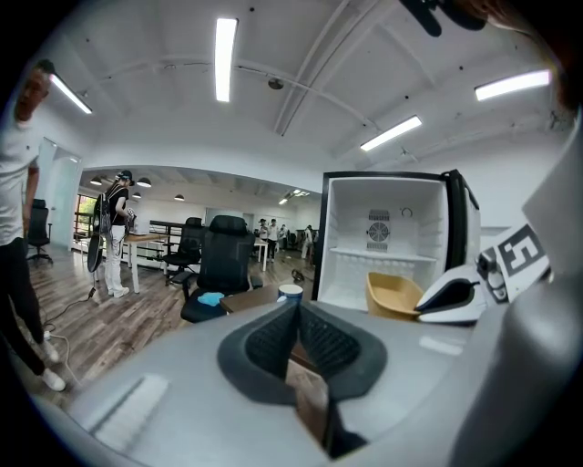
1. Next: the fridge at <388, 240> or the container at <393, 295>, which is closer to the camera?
the container
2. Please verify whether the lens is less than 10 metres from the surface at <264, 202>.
yes
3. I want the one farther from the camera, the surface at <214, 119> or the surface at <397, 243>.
the surface at <214, 119>
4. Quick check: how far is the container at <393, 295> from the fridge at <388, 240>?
about 0.33 metres
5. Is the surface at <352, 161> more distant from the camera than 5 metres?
no
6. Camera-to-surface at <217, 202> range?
about 4.37 metres
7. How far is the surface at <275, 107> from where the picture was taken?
about 2.18 metres
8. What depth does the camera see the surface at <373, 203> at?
about 0.55 metres
